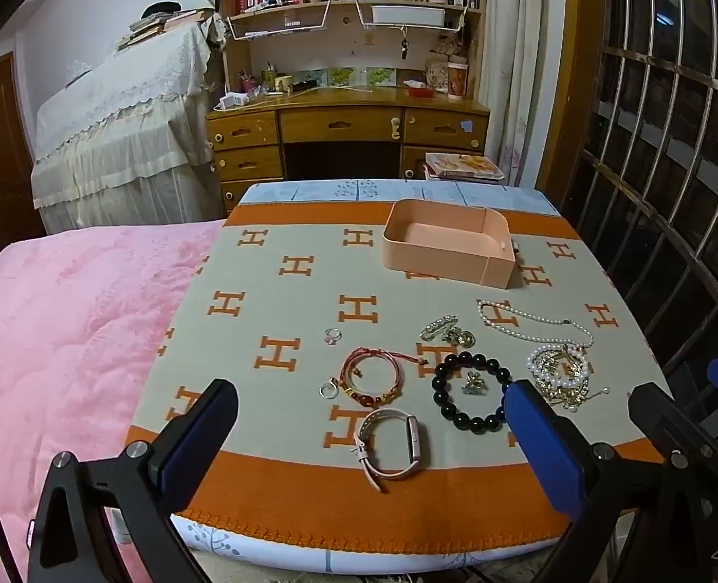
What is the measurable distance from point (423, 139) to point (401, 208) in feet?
2.718

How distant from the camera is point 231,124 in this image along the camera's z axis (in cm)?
112.9

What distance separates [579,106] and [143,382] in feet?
4.397

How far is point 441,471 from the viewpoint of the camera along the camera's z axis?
238 mm

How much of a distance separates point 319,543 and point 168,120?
1499 millimetres

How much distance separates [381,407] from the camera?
0.949 ft

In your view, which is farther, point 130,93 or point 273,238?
point 130,93

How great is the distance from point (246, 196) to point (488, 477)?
63.7 cm

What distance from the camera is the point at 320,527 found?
20.6 centimetres

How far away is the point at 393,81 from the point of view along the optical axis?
4.616 ft

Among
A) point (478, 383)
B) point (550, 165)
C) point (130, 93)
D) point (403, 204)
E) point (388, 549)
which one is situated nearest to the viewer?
point (388, 549)

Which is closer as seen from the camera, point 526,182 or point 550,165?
point 550,165

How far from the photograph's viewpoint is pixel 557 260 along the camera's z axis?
44.3 cm

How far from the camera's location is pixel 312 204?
22.54 inches

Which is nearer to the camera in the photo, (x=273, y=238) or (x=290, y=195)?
(x=273, y=238)

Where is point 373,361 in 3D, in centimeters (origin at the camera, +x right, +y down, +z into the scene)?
(1.5, 7.3, 32.7)

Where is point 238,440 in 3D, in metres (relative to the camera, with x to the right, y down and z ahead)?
(-0.116, 0.142, 0.263)

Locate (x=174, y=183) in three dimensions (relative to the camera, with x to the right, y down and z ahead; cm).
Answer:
(-85.0, -49.7, 121.4)

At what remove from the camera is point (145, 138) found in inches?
41.90

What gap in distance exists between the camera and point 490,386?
0.297 meters

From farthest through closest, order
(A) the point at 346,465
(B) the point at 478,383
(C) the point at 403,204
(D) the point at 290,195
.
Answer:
(D) the point at 290,195, (C) the point at 403,204, (B) the point at 478,383, (A) the point at 346,465

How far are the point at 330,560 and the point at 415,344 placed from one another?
0.237 meters

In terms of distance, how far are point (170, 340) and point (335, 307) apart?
220 mm
